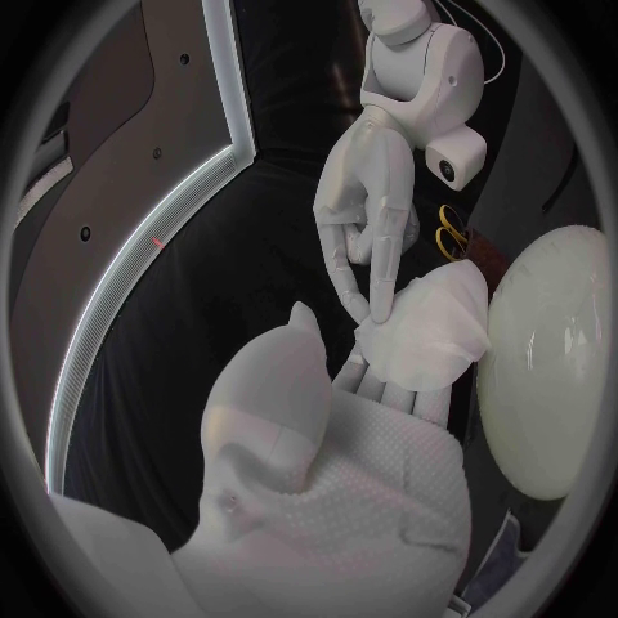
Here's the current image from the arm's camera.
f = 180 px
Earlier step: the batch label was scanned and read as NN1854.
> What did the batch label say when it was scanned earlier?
The batch label read NN1854.
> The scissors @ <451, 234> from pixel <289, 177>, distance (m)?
Roughly 1.160 m.
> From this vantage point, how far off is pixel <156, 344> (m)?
That's 0.712 m.
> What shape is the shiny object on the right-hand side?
A smooth, rounded oval
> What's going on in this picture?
A wrist camera looks down at a pale robotic hand holding a thin white piece of material on its fingers while another robotic hand pinches it, with a glossy white rounded object beside them.
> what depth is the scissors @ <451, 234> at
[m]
It's roughly 0.264 m from the lens.
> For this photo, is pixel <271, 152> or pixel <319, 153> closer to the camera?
Pixel <319, 153> is the nearer one.
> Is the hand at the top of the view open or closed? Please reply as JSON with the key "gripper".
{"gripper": "closed"}
